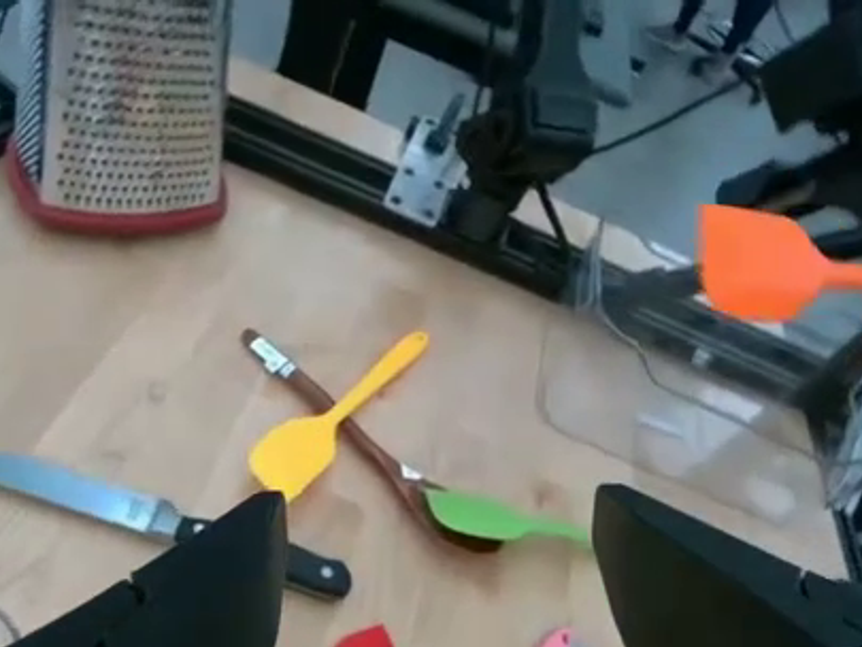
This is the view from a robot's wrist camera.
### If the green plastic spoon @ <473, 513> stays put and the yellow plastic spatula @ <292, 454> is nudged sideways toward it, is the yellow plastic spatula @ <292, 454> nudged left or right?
Right

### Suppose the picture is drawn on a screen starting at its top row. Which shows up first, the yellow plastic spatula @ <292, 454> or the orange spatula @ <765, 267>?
The orange spatula

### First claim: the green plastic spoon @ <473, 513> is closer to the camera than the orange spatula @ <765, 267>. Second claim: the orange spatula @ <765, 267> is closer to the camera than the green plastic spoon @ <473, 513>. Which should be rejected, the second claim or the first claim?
The first claim

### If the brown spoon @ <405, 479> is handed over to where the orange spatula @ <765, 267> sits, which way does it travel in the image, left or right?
Right

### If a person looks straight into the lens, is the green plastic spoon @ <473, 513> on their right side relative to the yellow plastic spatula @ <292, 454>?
No

